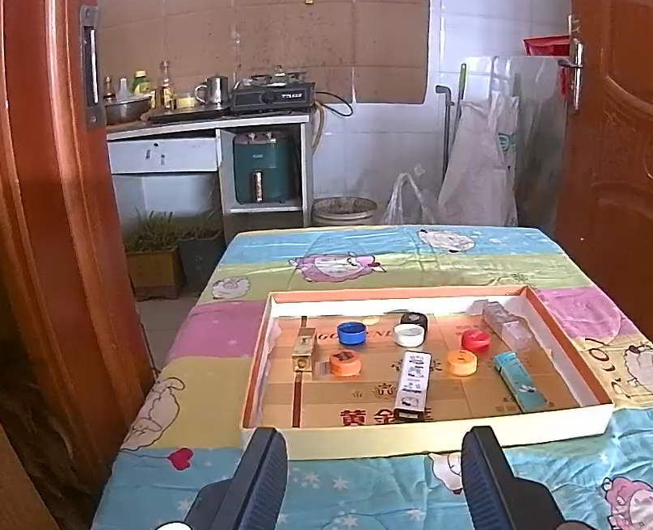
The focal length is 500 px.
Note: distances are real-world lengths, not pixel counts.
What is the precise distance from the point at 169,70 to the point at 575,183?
1.886 m

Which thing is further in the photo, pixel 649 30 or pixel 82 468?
pixel 649 30

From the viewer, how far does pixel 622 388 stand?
0.409 metres

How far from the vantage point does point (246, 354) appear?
49.9cm

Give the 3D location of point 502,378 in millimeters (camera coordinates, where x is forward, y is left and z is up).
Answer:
(434, -163, -105)

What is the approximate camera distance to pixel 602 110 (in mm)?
970

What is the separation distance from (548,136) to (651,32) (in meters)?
0.984

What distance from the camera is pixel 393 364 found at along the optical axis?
458 mm

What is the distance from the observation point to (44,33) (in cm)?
27.3

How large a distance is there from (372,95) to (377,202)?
511 mm

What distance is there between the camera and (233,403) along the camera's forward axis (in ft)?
1.394

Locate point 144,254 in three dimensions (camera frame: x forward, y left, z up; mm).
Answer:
(2034, 782, 57)

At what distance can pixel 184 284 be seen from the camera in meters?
2.126

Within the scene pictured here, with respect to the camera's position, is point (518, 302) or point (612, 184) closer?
point (518, 302)

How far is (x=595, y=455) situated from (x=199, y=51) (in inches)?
91.27

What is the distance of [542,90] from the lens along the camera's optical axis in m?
1.707

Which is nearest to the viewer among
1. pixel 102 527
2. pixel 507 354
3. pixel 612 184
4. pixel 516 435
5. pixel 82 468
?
pixel 102 527
